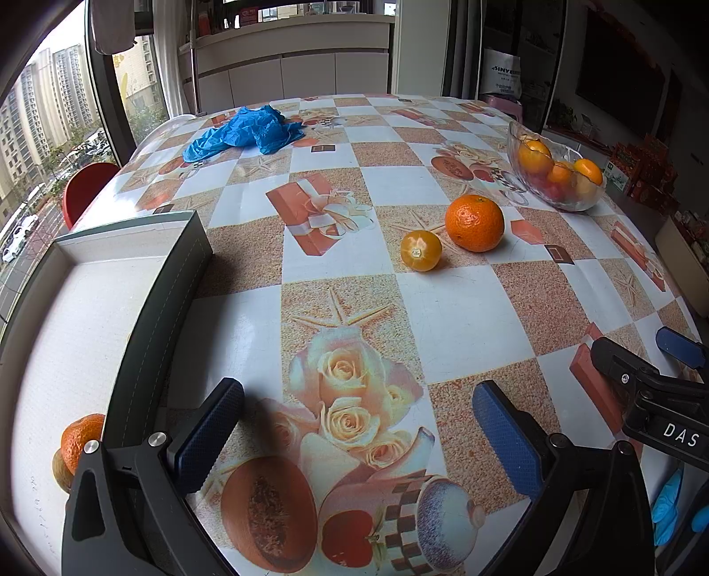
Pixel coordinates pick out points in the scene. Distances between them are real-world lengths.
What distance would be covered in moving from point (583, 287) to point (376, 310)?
156 mm

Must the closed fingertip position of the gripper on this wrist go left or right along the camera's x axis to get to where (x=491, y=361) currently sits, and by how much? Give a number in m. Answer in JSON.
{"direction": "right", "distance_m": 0.065}

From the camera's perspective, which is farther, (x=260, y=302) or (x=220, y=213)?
(x=220, y=213)

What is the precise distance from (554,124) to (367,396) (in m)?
2.73

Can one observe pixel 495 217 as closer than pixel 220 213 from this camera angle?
Yes

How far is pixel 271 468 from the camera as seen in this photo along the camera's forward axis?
0.09 m

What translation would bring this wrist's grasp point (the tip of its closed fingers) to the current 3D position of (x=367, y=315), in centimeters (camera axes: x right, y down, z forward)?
(0.5, -2.8, 0.4)

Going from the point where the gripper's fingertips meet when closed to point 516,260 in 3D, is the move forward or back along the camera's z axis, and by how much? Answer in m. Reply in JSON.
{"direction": "forward", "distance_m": 0.030}

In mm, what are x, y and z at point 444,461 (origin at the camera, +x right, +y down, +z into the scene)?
(35, 65, 94)

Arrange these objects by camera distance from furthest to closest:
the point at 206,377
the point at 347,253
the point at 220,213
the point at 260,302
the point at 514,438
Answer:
the point at 220,213
the point at 347,253
the point at 260,302
the point at 206,377
the point at 514,438

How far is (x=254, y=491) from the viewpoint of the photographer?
0.09 meters

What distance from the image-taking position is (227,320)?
13.2 centimetres

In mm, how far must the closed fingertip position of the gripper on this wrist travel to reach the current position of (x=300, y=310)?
43

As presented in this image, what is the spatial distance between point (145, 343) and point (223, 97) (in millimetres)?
1598

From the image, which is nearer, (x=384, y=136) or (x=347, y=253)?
(x=347, y=253)

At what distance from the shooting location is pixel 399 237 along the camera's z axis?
0.558ft

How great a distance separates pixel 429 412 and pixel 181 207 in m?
0.25

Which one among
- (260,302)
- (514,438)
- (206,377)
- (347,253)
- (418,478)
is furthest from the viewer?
(347,253)

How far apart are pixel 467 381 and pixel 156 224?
0.675ft

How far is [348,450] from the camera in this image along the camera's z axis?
0.10 metres

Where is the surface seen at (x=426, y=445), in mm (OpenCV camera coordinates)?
(28, 58, 98)

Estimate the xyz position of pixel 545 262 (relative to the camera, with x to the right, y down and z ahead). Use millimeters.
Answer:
(135, -29, 161)

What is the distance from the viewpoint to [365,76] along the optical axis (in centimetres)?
110.2

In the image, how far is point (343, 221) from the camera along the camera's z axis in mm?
179

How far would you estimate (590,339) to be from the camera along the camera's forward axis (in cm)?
12.5

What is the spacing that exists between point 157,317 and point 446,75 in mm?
1622

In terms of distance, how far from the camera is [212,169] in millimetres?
242
